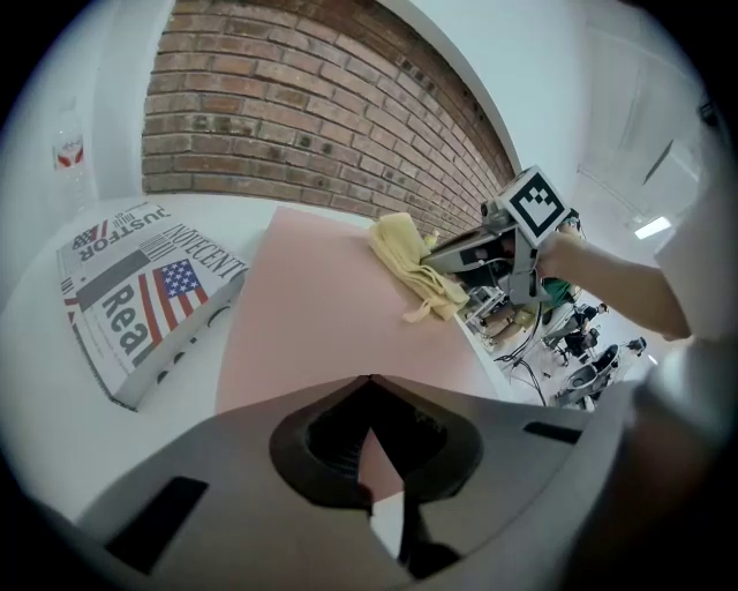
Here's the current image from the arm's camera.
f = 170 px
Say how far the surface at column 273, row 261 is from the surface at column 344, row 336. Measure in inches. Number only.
3.7
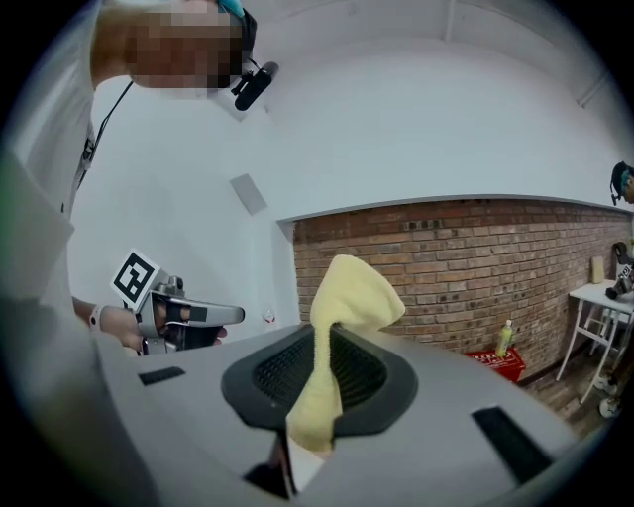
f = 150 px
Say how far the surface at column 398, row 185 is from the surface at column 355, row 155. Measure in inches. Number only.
10.6
